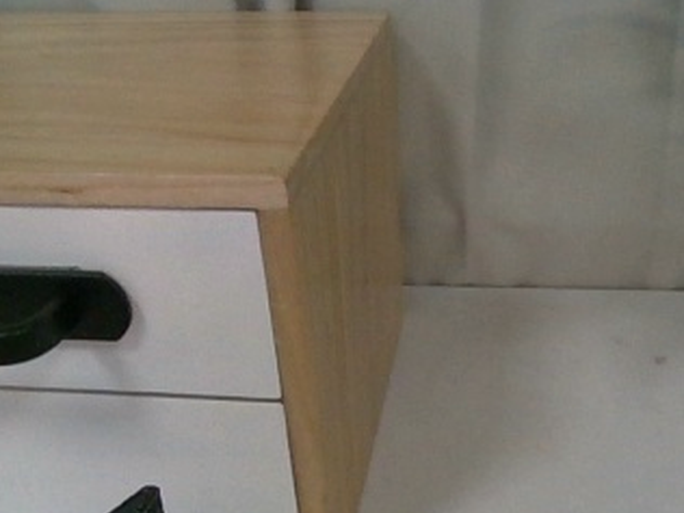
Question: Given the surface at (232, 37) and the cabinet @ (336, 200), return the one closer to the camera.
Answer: The cabinet @ (336, 200)

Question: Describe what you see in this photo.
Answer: A small piece of furniture with a light wood frame and white drawer fronts stands on a pale surface. A dark handle is fixed to the upper drawer front. Behind it is a greyish-white backdrop with soft vertical folds or shadows.

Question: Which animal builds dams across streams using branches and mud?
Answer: Beavers build dams across streams using branches and mud.

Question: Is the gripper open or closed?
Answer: It can't be told from this photo, because the gripper's fingers aren't clearly in view.

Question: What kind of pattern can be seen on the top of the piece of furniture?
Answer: It has a light wood grain pattern.

